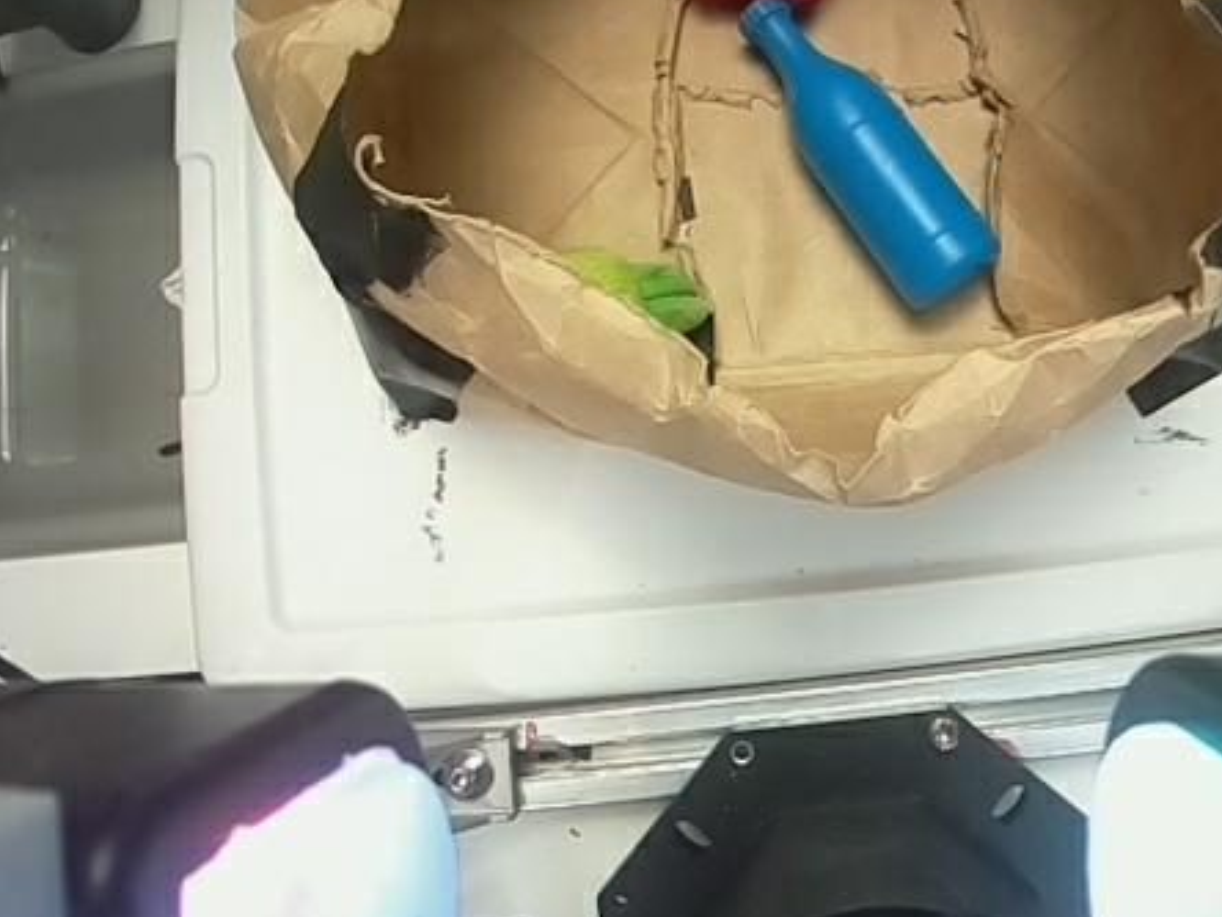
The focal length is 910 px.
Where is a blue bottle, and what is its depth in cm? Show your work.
Pixel: (882, 174)
Endpoints: (755, 0), (963, 285)
Size in pixels = √((963 - 755)² + (285 - 0)²) = 353 px
True size ≈ 11.2 cm
Distance = focal length · true size / size in pixels = 910 · 11.2 / 353 = 28.9 cm
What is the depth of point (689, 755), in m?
0.286
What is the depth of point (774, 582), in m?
0.290
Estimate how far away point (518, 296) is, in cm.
16.7
